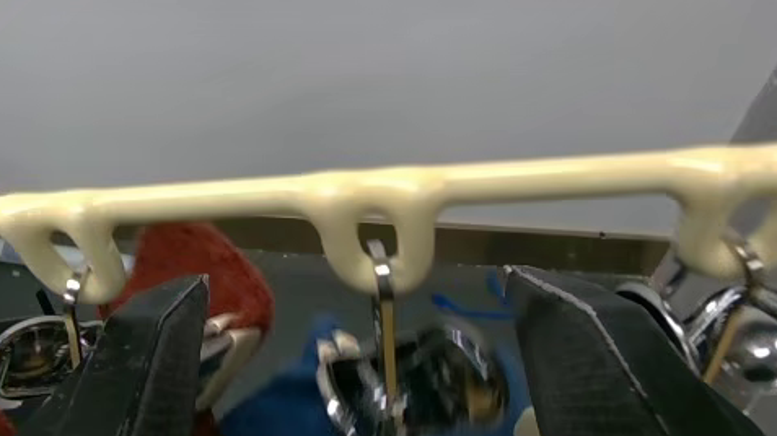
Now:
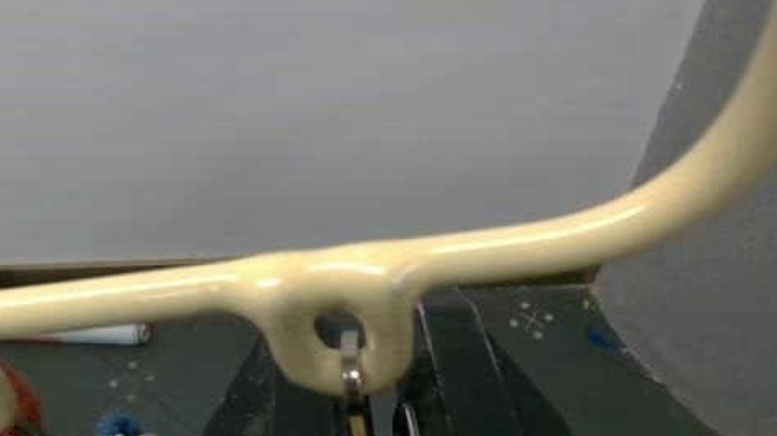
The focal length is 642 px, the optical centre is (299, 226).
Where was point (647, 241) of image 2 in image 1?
moved
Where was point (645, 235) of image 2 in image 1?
moved
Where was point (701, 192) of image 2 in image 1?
moved
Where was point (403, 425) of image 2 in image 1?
on the gripper
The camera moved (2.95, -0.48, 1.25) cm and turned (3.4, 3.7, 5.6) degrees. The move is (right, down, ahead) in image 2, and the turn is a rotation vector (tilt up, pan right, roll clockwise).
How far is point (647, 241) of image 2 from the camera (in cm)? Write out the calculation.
Same point in image 1: it moved, so can't triangulate
Estimated depth ≈ 7.4 cm
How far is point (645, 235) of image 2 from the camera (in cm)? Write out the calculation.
Same point in image 1: it moved, so can't triangulate
Estimated depth ≈ 7.4 cm
